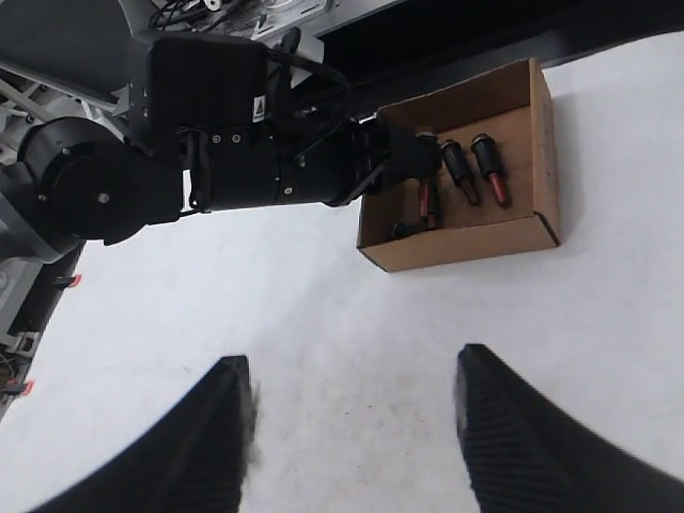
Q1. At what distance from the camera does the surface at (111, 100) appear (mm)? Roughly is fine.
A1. 1254 mm.

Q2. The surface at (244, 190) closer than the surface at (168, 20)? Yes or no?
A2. Yes.

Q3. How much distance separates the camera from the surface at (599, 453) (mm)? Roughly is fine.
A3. 78 mm.

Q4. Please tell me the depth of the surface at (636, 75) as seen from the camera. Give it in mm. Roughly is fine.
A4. 418 mm.

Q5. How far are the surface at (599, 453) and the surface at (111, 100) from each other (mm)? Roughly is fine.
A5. 1363 mm.

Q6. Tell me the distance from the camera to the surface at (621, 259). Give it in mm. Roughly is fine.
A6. 355 mm.

